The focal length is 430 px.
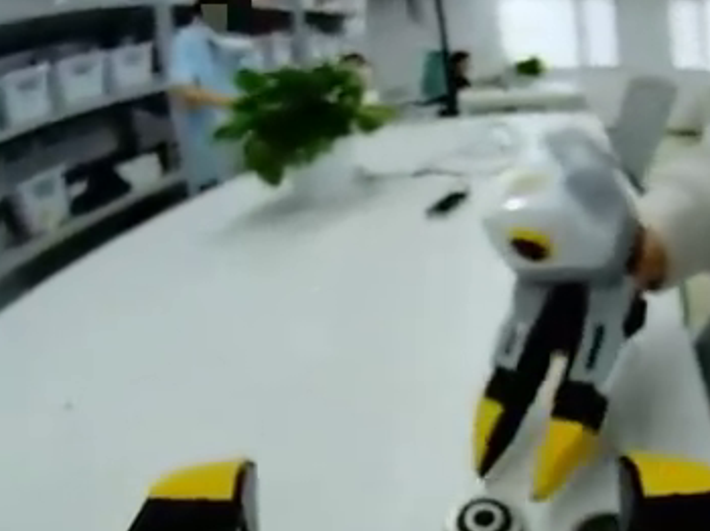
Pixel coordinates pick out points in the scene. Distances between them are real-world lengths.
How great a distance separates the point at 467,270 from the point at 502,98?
10.012 feet

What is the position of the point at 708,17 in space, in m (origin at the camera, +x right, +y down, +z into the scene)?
(3.786, -2.860, 2.986)

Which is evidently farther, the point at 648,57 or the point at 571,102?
the point at 648,57

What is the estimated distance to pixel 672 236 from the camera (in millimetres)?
220

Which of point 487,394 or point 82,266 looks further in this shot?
point 82,266

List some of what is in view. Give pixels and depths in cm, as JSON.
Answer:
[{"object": "potted plant", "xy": [303, 116], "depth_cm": 77.4}]

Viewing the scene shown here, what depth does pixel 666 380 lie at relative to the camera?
0.260 meters

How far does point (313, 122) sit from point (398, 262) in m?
0.369

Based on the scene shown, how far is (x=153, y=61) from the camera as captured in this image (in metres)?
2.145

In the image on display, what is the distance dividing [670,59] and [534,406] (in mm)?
5176

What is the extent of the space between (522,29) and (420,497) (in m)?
5.196

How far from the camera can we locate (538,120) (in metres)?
1.488

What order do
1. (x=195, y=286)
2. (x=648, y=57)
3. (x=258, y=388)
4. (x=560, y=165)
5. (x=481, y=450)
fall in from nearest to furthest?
1. (x=560, y=165)
2. (x=481, y=450)
3. (x=258, y=388)
4. (x=195, y=286)
5. (x=648, y=57)

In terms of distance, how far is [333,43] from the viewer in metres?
3.910

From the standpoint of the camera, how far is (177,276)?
0.681 m

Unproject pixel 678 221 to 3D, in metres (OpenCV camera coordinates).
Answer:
(0.205, -0.029, 0.220)

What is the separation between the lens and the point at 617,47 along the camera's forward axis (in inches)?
146.39

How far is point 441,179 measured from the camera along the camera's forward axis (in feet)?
2.992
